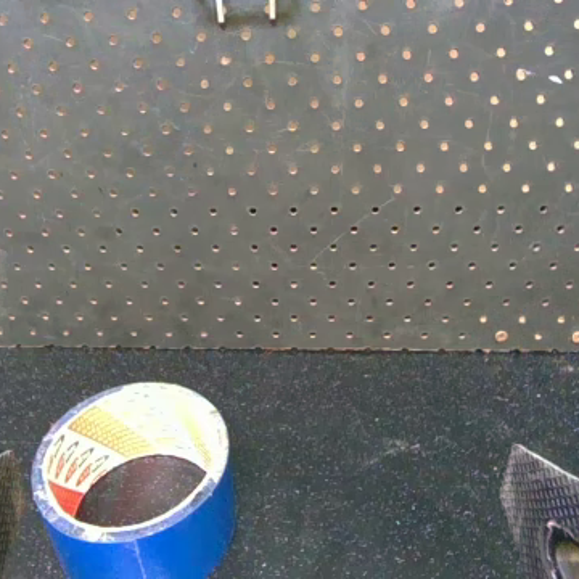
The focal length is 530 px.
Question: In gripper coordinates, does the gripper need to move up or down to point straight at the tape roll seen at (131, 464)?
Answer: You'd move down.

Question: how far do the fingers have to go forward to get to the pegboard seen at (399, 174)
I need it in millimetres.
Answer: That'd be 244 millimetres.

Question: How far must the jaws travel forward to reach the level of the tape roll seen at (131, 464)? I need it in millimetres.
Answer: Still 140 millimetres.

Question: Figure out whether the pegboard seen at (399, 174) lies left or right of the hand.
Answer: Right for the pegboard seen at (399, 174).

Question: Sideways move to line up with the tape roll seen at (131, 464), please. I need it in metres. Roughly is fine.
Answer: It's 0.08 metres left.

